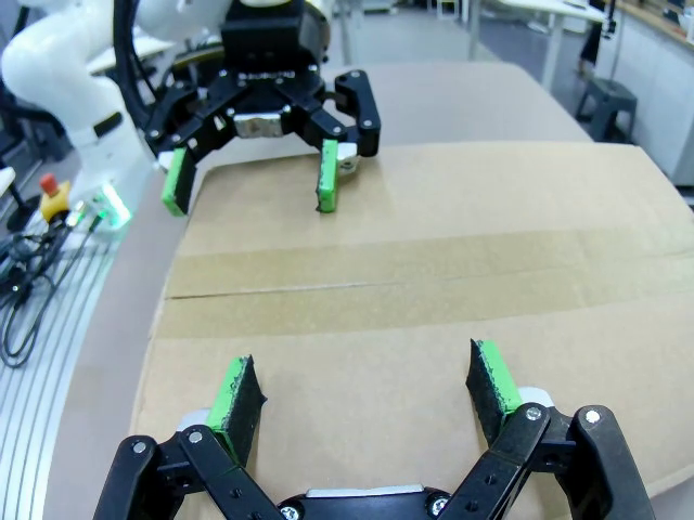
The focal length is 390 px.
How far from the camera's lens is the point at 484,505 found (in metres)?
0.065

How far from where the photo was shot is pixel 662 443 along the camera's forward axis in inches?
4.28

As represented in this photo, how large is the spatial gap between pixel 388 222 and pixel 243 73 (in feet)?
0.477

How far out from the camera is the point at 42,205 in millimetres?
641

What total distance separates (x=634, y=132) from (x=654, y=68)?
1.470ft

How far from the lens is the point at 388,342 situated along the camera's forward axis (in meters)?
0.161

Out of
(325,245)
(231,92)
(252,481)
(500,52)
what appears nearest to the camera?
(252,481)

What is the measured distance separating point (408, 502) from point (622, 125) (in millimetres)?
2574

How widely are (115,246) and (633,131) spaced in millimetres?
2497

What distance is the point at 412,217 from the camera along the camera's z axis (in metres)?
0.213

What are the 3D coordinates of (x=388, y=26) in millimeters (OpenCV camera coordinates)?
(402, -2391, 3377)

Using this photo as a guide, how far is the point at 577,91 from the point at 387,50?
152.0 centimetres

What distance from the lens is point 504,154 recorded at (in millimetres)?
251

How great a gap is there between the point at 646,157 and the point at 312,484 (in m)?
0.327

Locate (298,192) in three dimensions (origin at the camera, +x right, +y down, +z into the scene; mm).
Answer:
(-30, -47, 238)

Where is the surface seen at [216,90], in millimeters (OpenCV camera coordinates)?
(-88, -119, 235)

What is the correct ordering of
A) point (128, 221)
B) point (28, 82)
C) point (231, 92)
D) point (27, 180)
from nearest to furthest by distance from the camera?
point (231, 92) < point (28, 82) < point (128, 221) < point (27, 180)

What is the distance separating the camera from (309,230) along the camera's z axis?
214mm

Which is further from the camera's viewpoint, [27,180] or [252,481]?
[27,180]

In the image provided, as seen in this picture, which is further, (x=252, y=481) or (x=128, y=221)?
(x=128, y=221)

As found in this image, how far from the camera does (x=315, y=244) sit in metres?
0.205

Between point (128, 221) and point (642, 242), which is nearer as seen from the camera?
point (642, 242)

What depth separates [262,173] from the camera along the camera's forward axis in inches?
10.12
